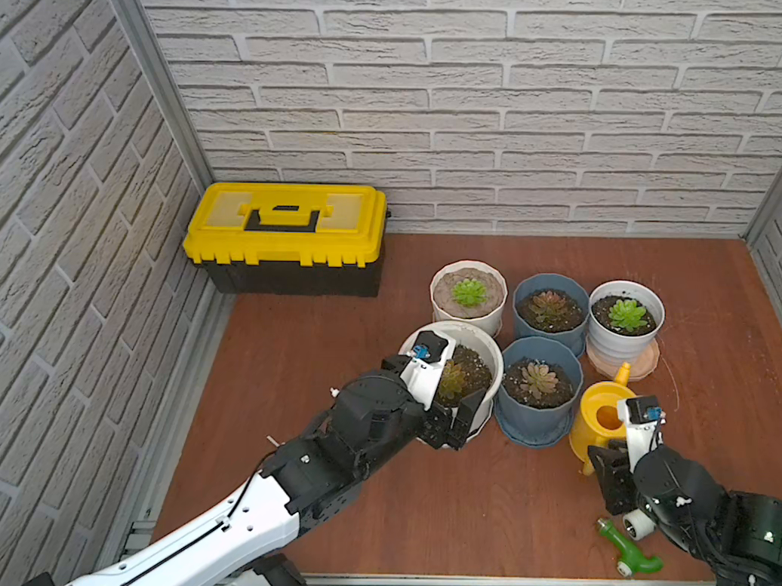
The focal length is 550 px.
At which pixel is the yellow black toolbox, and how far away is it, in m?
(327, 240), 1.022 m
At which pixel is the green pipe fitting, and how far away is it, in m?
(631, 561), 0.794 m
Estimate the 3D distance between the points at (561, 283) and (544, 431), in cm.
26.3
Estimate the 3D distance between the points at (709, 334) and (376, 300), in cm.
66.7
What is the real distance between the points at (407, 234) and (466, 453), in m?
0.544
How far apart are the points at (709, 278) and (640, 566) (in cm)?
62.6
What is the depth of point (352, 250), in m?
0.994
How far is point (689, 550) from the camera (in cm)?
58.5
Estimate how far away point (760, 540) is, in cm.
53.5
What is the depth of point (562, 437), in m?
0.919
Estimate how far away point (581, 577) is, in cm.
79.6
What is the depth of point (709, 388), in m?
0.995
